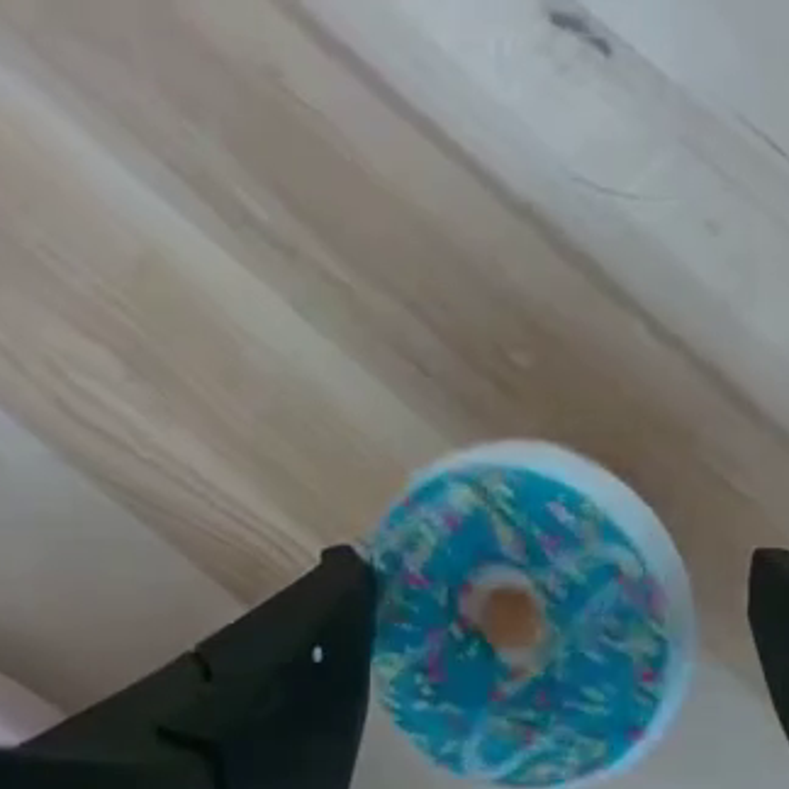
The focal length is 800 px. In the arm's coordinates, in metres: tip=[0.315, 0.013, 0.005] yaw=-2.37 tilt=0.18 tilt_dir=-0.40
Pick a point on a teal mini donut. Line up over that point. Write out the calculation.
Teal mini donut: pixel (522, 614)
Spot straight below the gripper: (566, 577)
Offset right in the picture ≈ -0.006 m
Offset up in the picture ≈ -0.001 m
Picture right, in the arm's axes = (cos(yaw), sin(yaw)) = (cos(-2.37), sin(-2.37)) = (-0.717, -0.697)
Picture up, in the arm's axes = (-sin(yaw), cos(yaw)) = (0.697, -0.717)
Move = offset right × picture right + offset up × picture up = -0.006 × (-0.717, -0.697) + (-0.001) × (0.697, -0.717) = (0.004, 0.005) m
New position = tip + move = (0.315, 0.013) + (0.004, 0.005) = (0.319, 0.018) m
Length of the move = √(0.004² + 0.005²) = 0.006 m
Lined up before moving (within 0.02 m)? 0.006 < 0.02, so yes
